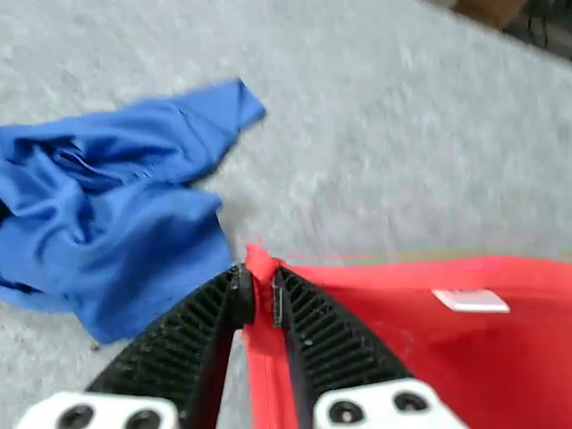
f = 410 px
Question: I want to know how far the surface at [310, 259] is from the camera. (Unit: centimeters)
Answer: 32.1 cm.

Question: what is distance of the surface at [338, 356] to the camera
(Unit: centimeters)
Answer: 9.0 cm.

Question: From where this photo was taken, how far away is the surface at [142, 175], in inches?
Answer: 12.6 in.

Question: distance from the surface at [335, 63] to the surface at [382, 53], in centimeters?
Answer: 4.9 cm.

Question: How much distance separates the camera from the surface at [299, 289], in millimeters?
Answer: 119 mm.

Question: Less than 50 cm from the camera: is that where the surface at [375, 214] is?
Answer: Yep.

